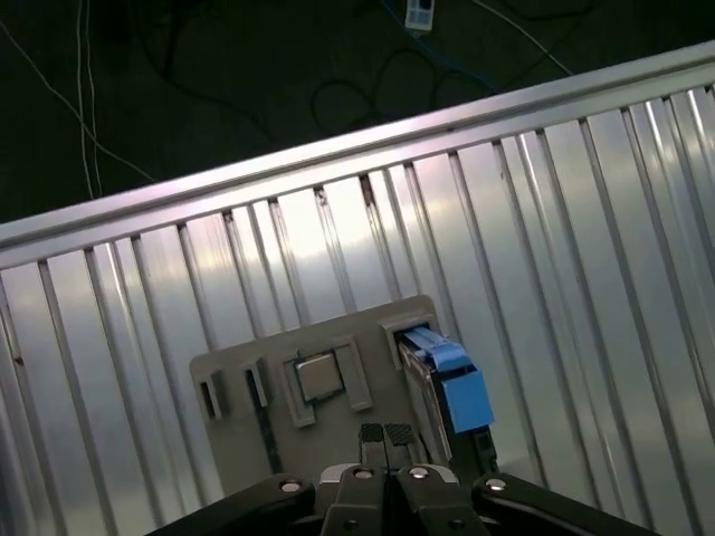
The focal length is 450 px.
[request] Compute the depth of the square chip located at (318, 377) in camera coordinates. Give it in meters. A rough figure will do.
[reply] 0.36 meters
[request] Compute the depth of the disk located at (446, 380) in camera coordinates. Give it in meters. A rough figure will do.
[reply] 0.22 meters
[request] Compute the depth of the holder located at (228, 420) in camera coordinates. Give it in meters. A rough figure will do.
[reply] 0.36 meters
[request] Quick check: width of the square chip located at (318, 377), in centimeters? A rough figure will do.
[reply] 3 centimeters
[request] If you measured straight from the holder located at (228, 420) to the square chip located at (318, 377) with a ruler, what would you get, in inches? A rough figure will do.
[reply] 3 inches
